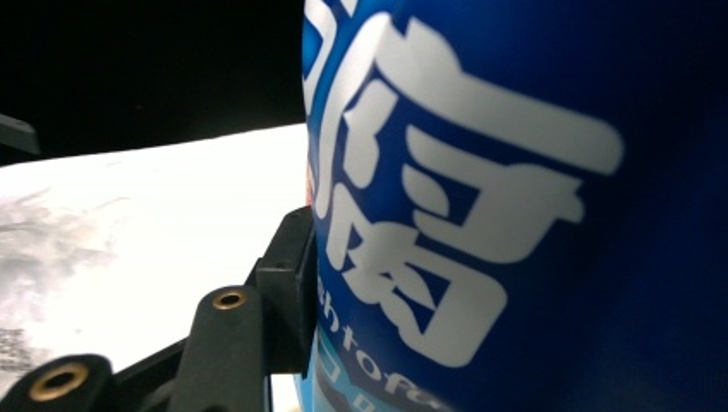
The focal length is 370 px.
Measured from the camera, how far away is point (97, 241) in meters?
0.36

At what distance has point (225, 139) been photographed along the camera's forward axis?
1.691ft

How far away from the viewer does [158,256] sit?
1.169ft

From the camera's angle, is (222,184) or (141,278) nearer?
(141,278)

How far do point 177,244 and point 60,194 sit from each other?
142mm

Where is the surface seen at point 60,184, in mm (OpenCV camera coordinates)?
(-326, -23, 399)

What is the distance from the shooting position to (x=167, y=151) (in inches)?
18.53

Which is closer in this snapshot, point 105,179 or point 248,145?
point 105,179

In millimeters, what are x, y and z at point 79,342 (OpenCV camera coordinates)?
(-220, 106, 287)

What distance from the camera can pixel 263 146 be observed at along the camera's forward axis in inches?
20.42

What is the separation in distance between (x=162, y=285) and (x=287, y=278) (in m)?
0.31

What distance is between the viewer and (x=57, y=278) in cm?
32.1

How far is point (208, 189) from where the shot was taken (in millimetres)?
437

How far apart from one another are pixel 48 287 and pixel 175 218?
0.12m

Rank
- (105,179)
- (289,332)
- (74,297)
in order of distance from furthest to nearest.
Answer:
(105,179) > (74,297) > (289,332)

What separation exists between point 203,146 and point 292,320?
47.2 cm

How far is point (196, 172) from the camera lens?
1.492 ft
